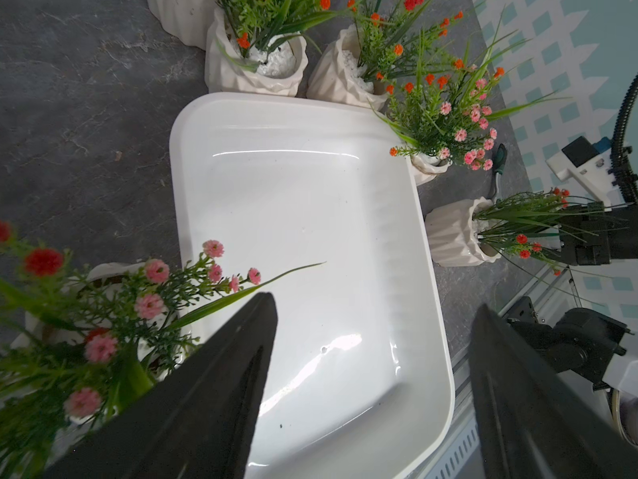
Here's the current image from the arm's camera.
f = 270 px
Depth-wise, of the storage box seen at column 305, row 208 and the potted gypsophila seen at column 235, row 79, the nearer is the potted gypsophila.
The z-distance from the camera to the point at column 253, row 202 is 0.29 metres.
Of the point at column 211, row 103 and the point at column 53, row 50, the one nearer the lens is the point at column 211, row 103.
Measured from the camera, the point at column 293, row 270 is 0.30 metres away.
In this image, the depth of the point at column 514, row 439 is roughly 0.07 metres.
